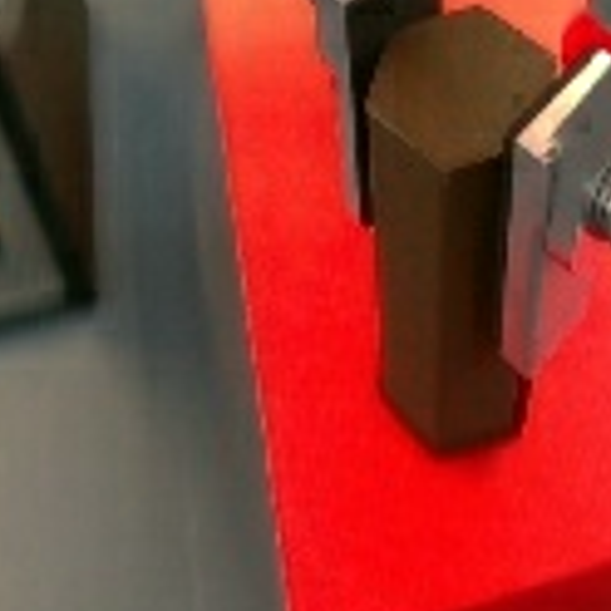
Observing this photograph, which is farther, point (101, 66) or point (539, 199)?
point (101, 66)

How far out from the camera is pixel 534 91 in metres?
0.125

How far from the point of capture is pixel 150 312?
0.825 feet

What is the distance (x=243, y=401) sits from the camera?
23.2 centimetres

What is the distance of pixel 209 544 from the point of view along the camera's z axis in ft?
0.692

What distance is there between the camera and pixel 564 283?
0.405ft

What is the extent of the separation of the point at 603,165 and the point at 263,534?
0.133 m

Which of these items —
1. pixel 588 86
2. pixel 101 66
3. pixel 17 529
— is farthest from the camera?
pixel 101 66

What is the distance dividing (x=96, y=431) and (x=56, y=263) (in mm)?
39

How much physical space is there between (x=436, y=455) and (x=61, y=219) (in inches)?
4.97

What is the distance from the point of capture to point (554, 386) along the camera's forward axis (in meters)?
0.167

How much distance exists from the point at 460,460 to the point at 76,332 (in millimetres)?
137

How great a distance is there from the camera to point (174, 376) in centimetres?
23.9

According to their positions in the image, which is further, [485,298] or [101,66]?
[101,66]

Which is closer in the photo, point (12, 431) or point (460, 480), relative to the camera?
point (460, 480)

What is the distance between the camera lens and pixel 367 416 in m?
0.168

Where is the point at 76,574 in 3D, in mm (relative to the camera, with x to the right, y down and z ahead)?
(-60, 54, 211)

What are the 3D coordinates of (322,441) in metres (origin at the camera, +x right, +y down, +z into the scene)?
(0.004, 0.022, 0.166)

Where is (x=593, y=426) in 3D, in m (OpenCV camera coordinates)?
(0.063, 0.020, 0.161)

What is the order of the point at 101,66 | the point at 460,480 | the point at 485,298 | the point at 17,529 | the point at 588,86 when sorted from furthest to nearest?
1. the point at 101,66
2. the point at 17,529
3. the point at 460,480
4. the point at 485,298
5. the point at 588,86

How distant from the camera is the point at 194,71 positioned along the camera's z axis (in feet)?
0.998

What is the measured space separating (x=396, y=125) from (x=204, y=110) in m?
0.178
